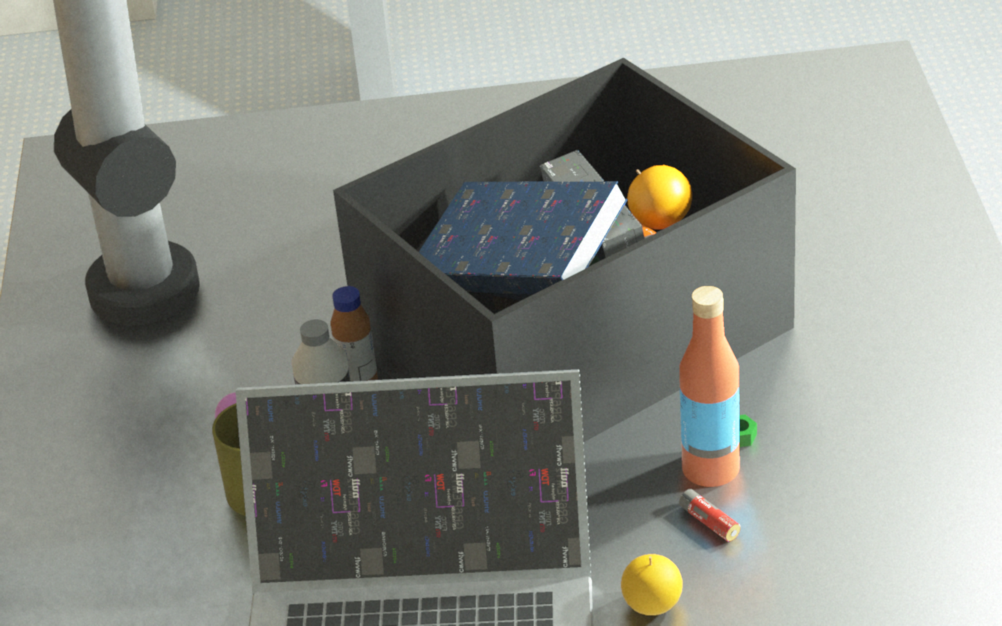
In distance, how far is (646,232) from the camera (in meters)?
2.382

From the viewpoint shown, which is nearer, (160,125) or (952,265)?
(952,265)

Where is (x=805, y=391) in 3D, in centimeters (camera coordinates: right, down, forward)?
(33.3, 8.6, 239.0)

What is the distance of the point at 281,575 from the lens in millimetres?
2191

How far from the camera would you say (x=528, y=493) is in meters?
2.167

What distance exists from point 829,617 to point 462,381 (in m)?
0.425

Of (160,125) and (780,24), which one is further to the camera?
(780,24)

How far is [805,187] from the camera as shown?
2686 millimetres

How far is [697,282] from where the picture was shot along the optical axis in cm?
233.5

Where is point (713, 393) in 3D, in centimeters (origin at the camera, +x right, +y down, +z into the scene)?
(21.4, 8.1, 220.4)

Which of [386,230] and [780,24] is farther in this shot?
[780,24]

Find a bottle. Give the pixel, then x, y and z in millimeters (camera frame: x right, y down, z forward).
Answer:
(709, 397), at (211, 85, 2207)

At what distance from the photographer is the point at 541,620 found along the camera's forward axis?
2.136m

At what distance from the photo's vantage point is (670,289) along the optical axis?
231.4cm

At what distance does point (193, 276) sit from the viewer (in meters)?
2.586

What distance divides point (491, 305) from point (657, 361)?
0.265 meters

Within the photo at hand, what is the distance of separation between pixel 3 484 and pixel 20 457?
0.146ft

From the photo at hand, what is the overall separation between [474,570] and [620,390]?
28.5 centimetres
